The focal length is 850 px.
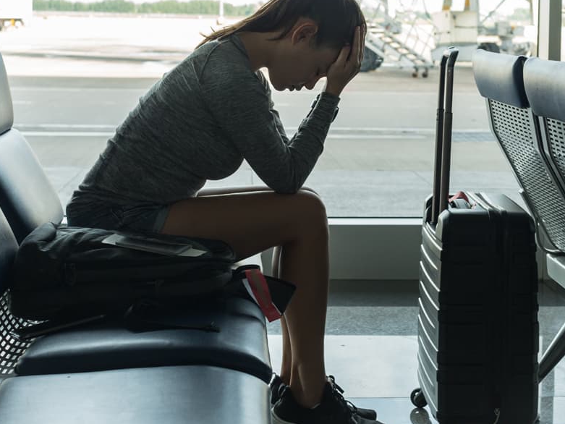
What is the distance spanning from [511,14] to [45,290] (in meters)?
2.51

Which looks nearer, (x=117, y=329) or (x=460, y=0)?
(x=117, y=329)

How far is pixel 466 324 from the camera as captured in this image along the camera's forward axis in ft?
6.23

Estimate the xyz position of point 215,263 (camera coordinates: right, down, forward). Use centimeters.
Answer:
(-14, 10, 172)

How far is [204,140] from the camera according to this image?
6.25ft

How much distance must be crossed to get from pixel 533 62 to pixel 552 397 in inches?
41.1

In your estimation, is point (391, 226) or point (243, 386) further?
point (391, 226)

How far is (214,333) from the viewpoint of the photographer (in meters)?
1.54

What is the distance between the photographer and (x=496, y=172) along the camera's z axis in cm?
387

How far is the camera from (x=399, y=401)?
7.59 feet

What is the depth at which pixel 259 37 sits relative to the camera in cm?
193

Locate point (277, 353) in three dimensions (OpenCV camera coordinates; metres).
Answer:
(-0.02, 0.45, 2.69)

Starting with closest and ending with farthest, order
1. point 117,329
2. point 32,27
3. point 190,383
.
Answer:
point 190,383
point 117,329
point 32,27

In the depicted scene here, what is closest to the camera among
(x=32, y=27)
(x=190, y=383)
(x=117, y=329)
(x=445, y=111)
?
(x=190, y=383)

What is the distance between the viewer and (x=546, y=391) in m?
2.39

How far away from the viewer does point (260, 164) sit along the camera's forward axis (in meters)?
1.87

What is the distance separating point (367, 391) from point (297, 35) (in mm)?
1043

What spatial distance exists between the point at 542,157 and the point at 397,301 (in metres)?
1.49

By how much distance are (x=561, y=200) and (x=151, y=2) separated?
2.03 m

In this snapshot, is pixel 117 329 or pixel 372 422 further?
pixel 372 422

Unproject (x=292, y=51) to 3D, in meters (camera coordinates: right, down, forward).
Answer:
(0.02, -0.37, 1.95)

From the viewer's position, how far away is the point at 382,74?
11.4 ft

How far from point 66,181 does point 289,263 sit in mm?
2014
